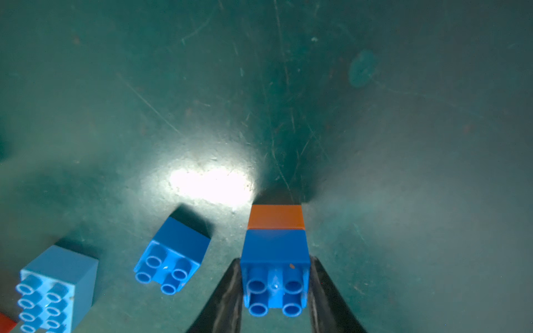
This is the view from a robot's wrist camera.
Turn this photo 90° to the right: does the short blue brick at pixel (x=171, y=259) end up above or below the orange brick at pixel (x=269, y=216)? above
The arm must reach the orange brick at pixel (x=269, y=216), starting from the short blue brick at pixel (x=171, y=259); which direction across the image is that, left or right? right
